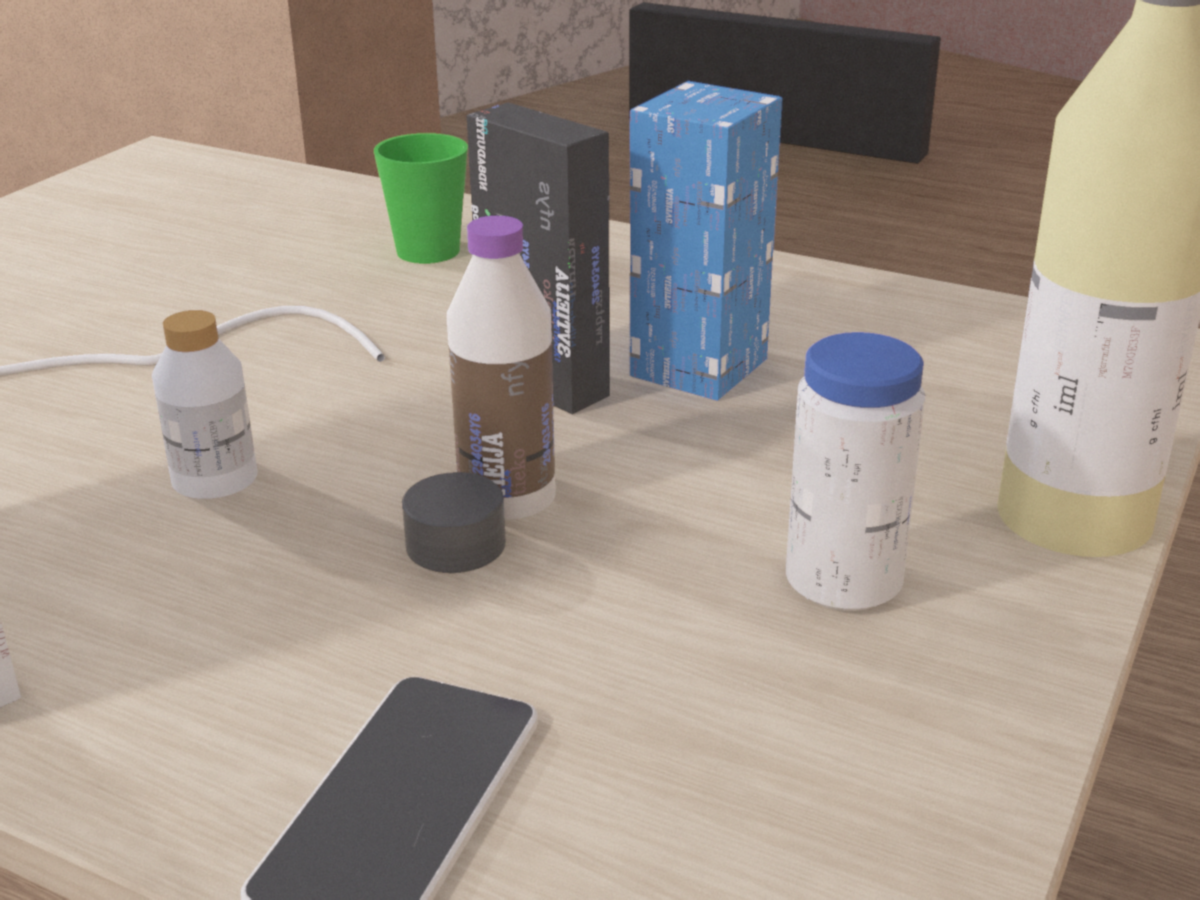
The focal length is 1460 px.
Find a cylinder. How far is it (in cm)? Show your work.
Pixel: (454, 522)
Endpoints: (404, 525), (504, 519)
Apparent span = sqrt((504 - 404)^2 + (525 - 519)^2) = 100 px
Real span: about 5.5 cm
Distance = focal length * real span / apparent span = 1460 * 5.5 / 100 = 80.3 cm
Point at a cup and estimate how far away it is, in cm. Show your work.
Pixel: (424, 194)
Endpoints: (421, 134), (421, 263)
Apparent span = 263 - 134 = 129 px
Real span: about 10.8 cm
Distance = focal length * real span / apparent span = 1460 * 10.8 / 129 = 122.2 cm
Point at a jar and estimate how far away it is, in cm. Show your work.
Pixel: (854, 469)
Endpoints: (843, 610), (866, 332)
Apparent span = sqrt((866 - 843)^2 + (610 - 332)^2) = 279 px
Real span: about 14.6 cm
Distance = focal length * real span / apparent span = 1460 * 14.6 / 279 = 76.4 cm
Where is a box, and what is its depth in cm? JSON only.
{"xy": [558, 230], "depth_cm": 90.3}
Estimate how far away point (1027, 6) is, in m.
4.229
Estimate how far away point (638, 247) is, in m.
0.957
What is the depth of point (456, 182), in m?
1.156
